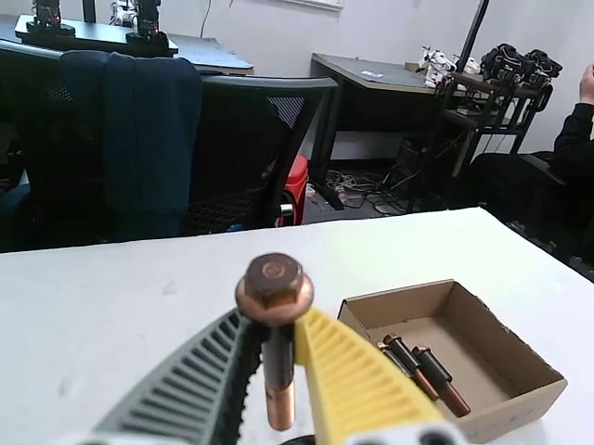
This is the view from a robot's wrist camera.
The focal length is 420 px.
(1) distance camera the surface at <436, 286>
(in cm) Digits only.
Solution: 49.6
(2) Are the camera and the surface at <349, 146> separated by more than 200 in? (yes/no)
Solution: no
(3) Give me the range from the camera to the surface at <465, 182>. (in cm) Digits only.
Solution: 204.6
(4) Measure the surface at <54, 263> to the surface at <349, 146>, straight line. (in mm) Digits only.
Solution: 2319
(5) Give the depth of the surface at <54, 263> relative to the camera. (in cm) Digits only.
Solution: 51.0
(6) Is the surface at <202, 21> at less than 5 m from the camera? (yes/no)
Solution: yes
